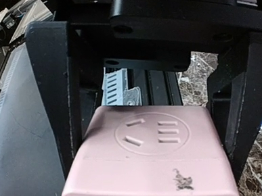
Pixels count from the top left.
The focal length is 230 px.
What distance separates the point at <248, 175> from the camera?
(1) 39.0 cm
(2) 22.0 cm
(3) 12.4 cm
(2)
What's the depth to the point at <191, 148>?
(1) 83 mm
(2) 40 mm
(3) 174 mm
(1)
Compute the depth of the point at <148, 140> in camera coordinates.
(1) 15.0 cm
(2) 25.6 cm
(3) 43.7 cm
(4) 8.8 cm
(4)
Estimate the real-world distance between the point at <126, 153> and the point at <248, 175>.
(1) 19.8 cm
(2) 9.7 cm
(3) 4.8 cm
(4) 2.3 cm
(1)
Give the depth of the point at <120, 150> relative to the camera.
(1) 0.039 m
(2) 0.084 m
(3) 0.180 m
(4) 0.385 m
(2)
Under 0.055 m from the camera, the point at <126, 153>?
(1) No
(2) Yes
(1)
